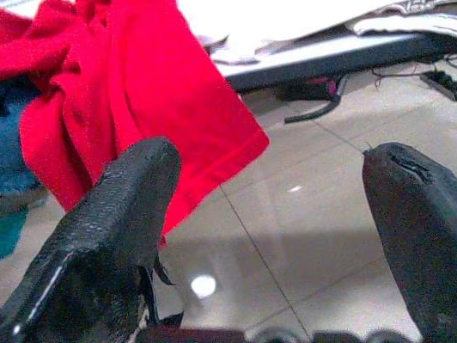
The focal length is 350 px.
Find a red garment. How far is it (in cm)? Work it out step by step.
Pixel: (118, 67)
Edges: (21, 141), (197, 43)
Span in pixels = sqrt((197 - 21)^2 + (141 - 43)^2) = 201 px
Physical span: about 20.2 cm
Distance from the camera = focal length * physical span / span in pixels = 350 * 20.2 / 201 = 35.2 cm
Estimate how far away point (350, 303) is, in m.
0.88
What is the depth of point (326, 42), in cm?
32.6
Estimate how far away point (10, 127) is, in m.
0.39
